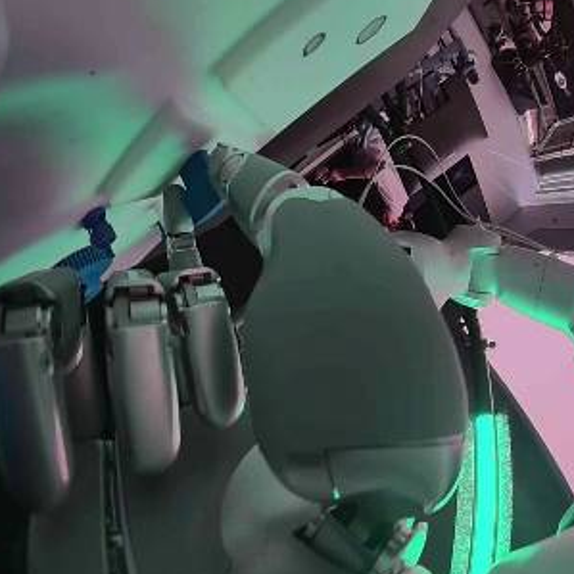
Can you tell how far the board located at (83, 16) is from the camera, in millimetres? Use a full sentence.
The estimated depth of the board located at (83, 16) from the camera is 29 millimetres.
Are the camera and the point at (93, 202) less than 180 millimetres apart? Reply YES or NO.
YES
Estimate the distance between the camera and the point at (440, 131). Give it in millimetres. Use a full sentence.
From the viewpoint of this photo, the point at (440, 131) is 1113 millimetres away.
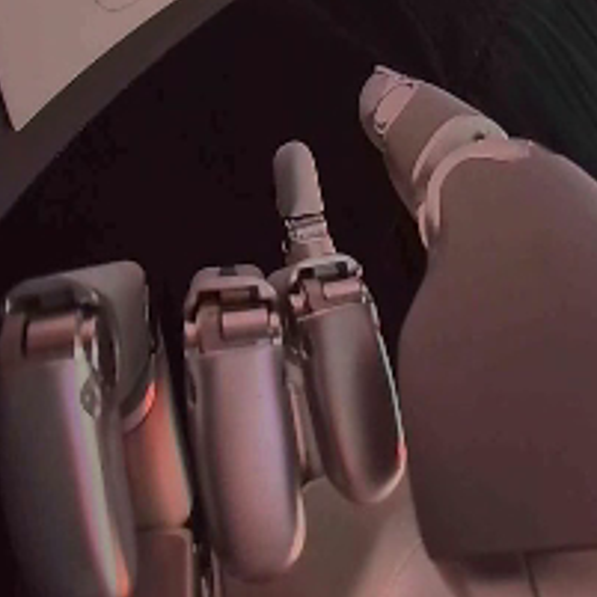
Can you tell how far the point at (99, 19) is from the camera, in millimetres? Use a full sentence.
The estimated depth of the point at (99, 19) from the camera is 204 millimetres.
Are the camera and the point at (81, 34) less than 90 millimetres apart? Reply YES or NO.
NO
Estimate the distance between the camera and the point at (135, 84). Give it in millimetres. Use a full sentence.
From the viewpoint of this photo, the point at (135, 84) is 309 millimetres away.
